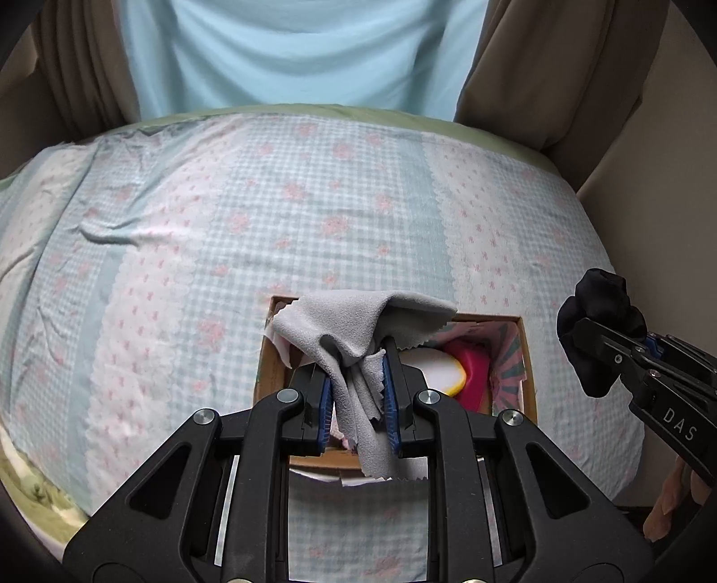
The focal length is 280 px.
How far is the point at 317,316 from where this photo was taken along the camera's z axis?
12.1 cm

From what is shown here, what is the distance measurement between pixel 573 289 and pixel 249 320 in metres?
0.63

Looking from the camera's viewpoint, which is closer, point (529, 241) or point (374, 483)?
point (374, 483)

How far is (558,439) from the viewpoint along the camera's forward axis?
31.2 centimetres

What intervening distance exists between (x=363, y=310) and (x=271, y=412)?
58 mm

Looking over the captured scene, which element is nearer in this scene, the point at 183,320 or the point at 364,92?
the point at 183,320

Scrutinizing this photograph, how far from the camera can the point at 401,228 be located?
1.568 feet

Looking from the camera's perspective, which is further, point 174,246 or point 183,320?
point 174,246

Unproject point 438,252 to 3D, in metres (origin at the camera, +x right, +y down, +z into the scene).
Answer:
(0.138, -0.038, 0.466)

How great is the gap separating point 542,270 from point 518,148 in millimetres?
476

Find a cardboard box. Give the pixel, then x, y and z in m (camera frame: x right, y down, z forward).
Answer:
[528,354], at (0.215, 0.102, 0.291)

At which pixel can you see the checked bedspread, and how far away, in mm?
(269, 215), 458 mm

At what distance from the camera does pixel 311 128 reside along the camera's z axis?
0.59 metres

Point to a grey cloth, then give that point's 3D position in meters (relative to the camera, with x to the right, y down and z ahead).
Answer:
(359, 332), at (0.000, 0.024, 0.112)

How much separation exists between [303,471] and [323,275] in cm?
28.0

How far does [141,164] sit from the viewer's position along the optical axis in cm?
49.0

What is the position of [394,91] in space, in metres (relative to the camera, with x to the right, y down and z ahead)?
(0.129, -0.655, 0.825)

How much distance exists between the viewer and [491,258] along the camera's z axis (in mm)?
475

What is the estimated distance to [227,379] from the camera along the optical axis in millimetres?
322

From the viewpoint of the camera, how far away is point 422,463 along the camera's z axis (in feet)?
0.34
